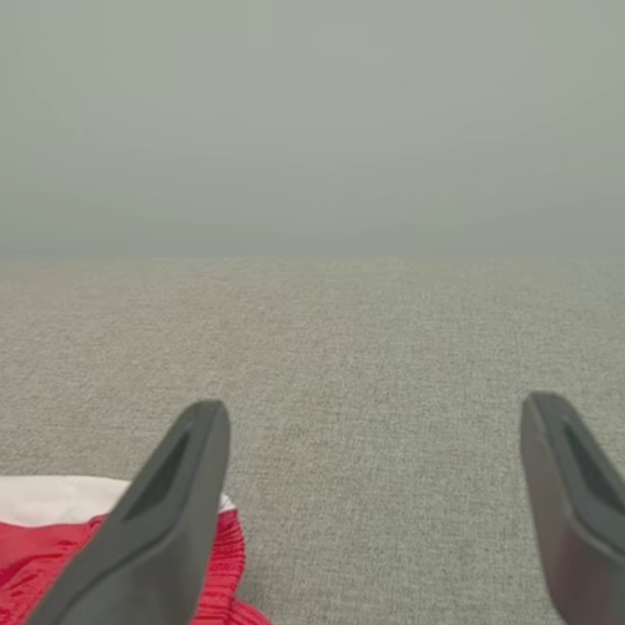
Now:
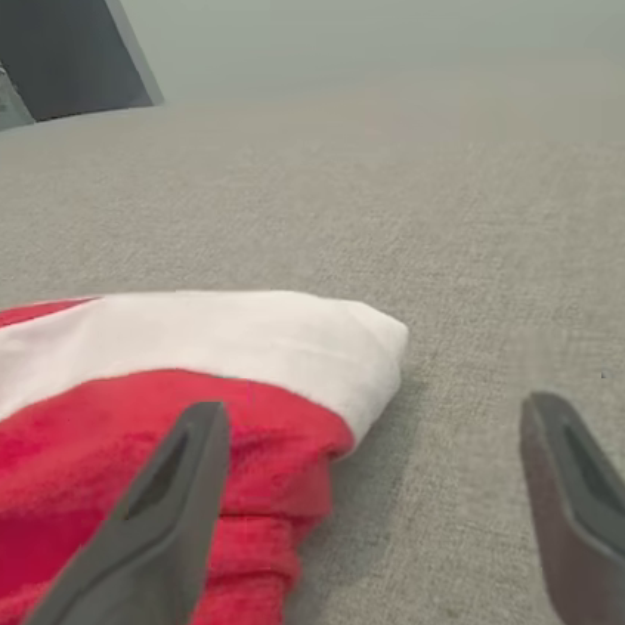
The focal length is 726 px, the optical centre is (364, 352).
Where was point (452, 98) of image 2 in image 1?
[158, 281]
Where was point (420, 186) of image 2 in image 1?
[121, 355]
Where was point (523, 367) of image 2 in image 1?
hidden
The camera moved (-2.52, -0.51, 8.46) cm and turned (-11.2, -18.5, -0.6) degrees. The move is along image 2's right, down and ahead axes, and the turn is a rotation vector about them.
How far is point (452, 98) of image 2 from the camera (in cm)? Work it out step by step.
In image 1: (158, 281)
Lens distortion: small
With the camera's turn undone = (158, 281) rotated by (11.2, 18.5, 0.6) degrees = (397, 136)
Parallax in x = 397 - 452 = -55 px
Pixels from centre = 397 - 364 = 33 px
Depth = (focal length * move right - pixels from centre * move ahead) / parallax = (726 * (-2.52) - 33 * 8.46) / (-55) = (-1829.52 - 279.18) / (-55) = -2108.7 / (-55) = 38.3 cm
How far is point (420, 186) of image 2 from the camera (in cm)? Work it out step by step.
In image 1: (121, 355)
Lens distortion: small
With the camera's turn undone = (121, 355) rotated by (11.2, 18.5, 0.6) degrees = (363, 212)
Parallax in x = 363 - 420 = -57 px
Pixels from centre = 363 - 364 = -1 px
Depth = (focal length * move right - pixels from centre * move ahead) / parallax = (726 * (-2.52) - (-1) * 8.46) / (-57) = (-1829.52 - (-8.46)) / (-57) = -1821.06 / (-57) = 31.9 cm
